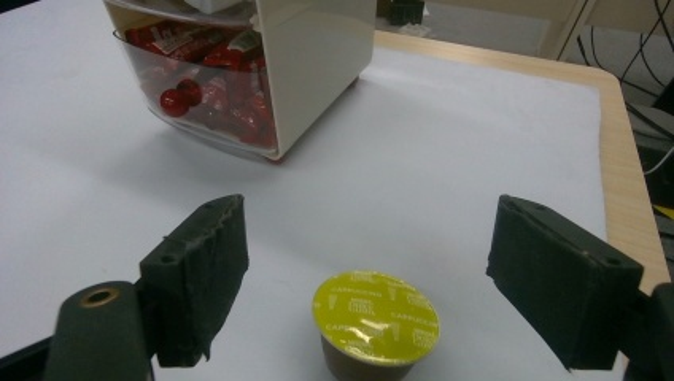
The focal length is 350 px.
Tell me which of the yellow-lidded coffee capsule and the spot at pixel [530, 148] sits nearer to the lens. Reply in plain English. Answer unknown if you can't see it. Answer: The yellow-lidded coffee capsule, it seems.
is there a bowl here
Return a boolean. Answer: false
